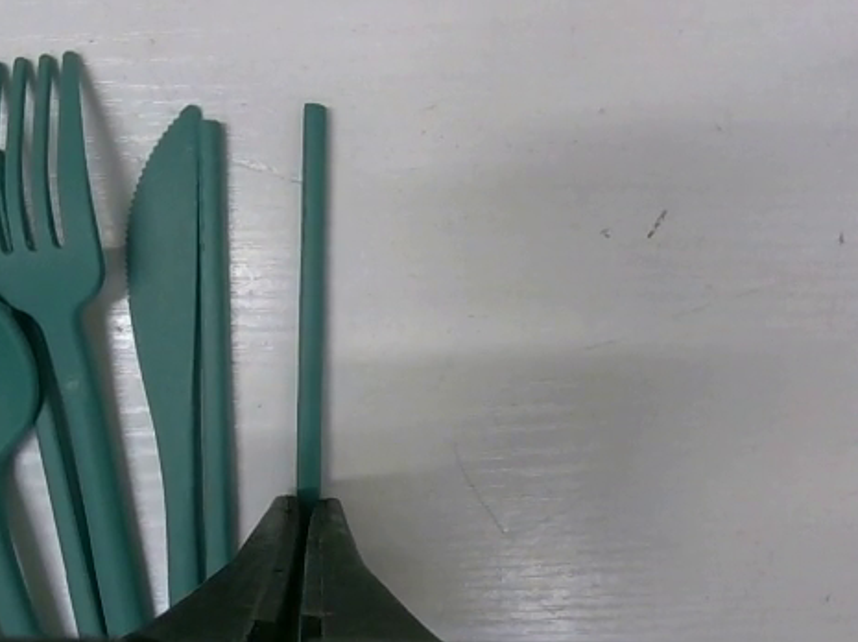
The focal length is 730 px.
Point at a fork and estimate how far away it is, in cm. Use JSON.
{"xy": [43, 207], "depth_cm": 13.0}
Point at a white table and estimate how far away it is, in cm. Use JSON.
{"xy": [615, 355], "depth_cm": 14.4}
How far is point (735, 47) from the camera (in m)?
0.132
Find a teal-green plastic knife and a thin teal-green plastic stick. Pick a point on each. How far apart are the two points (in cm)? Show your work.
Teal-green plastic knife: at (166, 299), depth: about 14.1 cm
Thin teal-green plastic stick: at (309, 299), depth: about 14.2 cm
Offset in the image plane: about 2.8 cm
Depth offset = 14.2 - 14.1 = 0.1 cm
Straight-line distance = sqrt(offset in the image plane^2 + depth offset^2) = sqrt(2.8^2 + 0.1^2) = 2.8 cm
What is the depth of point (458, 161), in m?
0.137
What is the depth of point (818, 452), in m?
0.147
